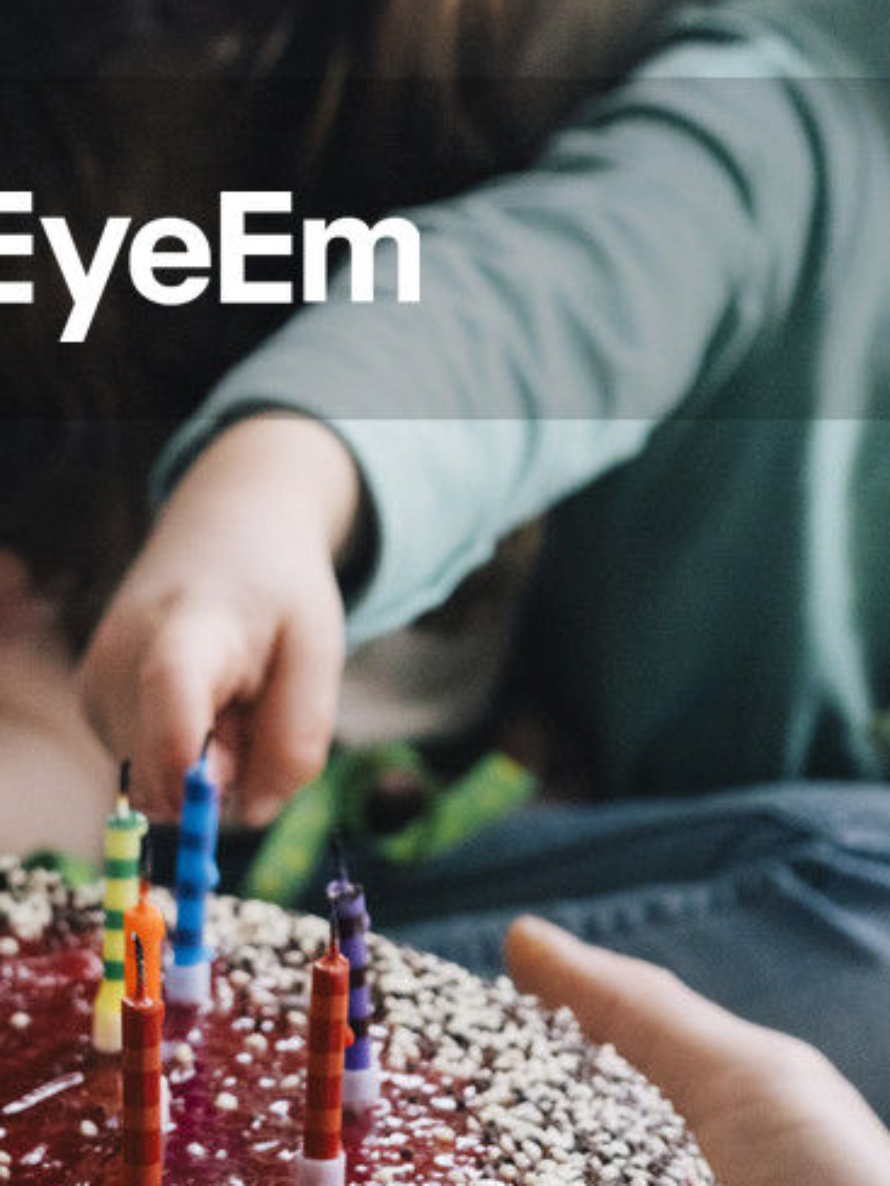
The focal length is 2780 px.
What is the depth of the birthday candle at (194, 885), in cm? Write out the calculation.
Opposite edges: (199, 758), (185, 1011)
Actual size ≈ 7.8 cm
Apparent size = √((199 − 185)² + (1011 − 758)²) = 253 px
Depth = focal length × actual size ÷ apparent size = 2780 × 7.8 ÷ 253 = 85.7 cm
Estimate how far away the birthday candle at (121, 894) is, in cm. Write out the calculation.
Opposite edges: (127, 772), (101, 1052)
Actual size ≈ 8.8 cm
Apparent size = √((127 − 101)² + (1052 − 772)²) = 281 px
Depth = focal length × actual size ÷ apparent size = 2780 × 8.8 ÷ 281 = 87.1 cm
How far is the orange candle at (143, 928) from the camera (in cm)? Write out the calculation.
Opposite edges: (145, 865), (149, 998)
Actual size ≈ 3.9 cm
Apparent size = √((149 − 145)² + (998 − 865)²) = 133 px
Depth = focal length × actual size ÷ apparent size = 2780 × 3.9 ÷ 133 = 81.5 cm
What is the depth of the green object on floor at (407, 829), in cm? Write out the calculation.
Opposite edges: (244, 875), (534, 776)
Actual size ≈ 12.5 cm
Apparent size = √((534 − 244)² + (875 − 776)²) = 306 px
Depth = focal length × actual size ÷ apparent size = 2780 × 12.5 ÷ 306 = 113.6 cm
